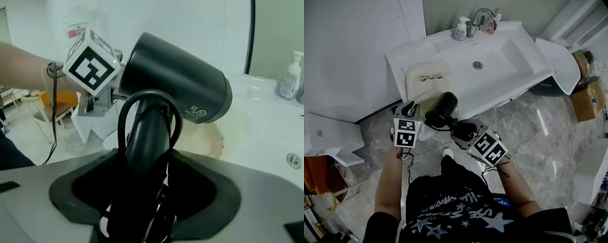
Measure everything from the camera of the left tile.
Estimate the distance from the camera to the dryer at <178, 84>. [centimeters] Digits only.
11.5
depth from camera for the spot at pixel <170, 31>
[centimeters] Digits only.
49.8
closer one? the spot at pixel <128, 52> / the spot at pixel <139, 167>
spot at pixel <139, 167>
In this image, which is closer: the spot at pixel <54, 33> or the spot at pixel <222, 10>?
spot at pixel <222, 10>
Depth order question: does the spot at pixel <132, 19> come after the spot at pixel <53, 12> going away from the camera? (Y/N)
N.
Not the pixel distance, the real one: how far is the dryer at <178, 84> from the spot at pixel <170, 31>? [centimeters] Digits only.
55.9
